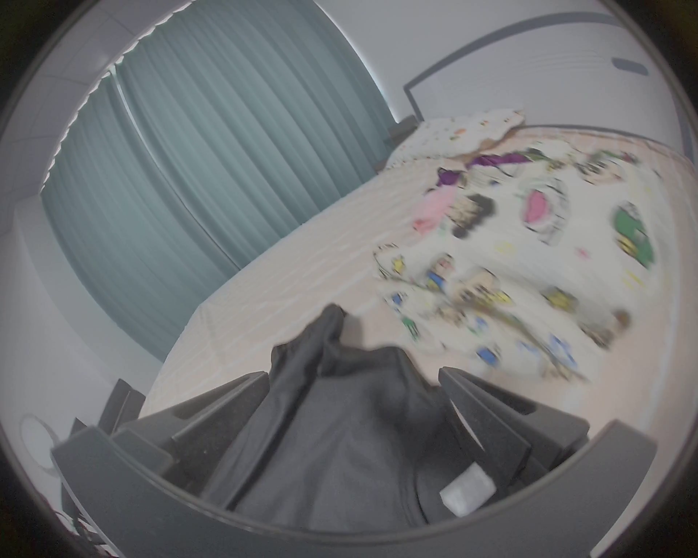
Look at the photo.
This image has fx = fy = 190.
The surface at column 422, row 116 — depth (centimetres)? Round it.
94 centimetres

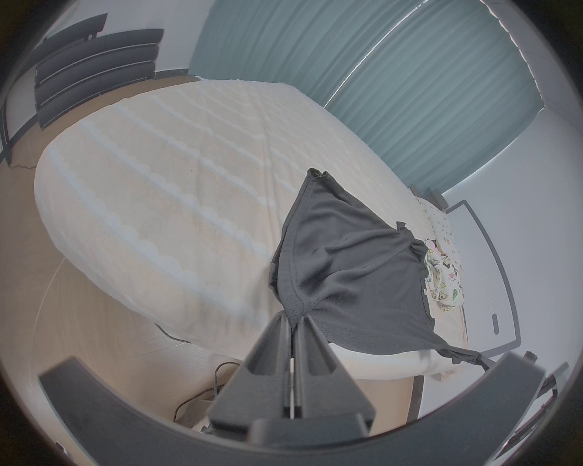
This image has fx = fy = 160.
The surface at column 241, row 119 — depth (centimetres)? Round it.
33 centimetres

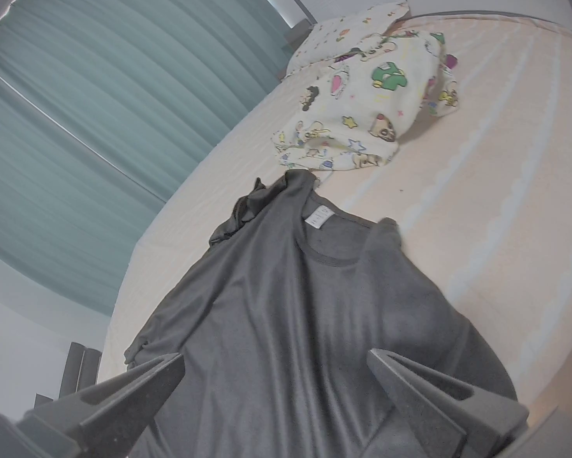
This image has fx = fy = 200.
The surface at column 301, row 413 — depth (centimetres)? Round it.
13 centimetres

